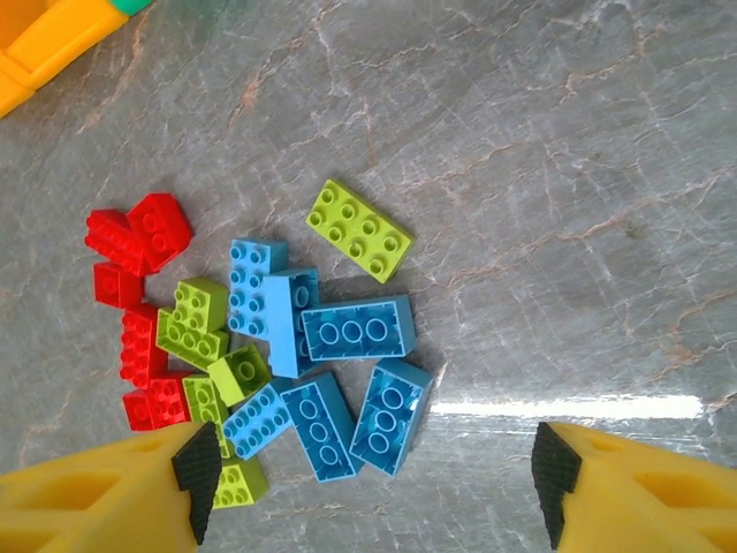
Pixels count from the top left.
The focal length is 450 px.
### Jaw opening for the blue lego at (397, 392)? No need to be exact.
about 3 centimeters

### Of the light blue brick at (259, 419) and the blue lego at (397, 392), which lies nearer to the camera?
the blue lego

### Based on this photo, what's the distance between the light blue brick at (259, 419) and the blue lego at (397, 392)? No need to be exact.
about 11 centimeters

